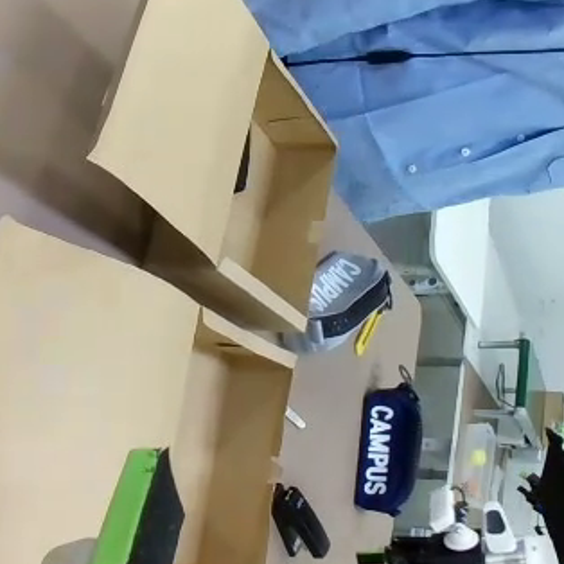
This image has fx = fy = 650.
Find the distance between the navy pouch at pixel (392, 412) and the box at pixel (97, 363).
74.1 cm
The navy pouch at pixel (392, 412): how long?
21.9 cm
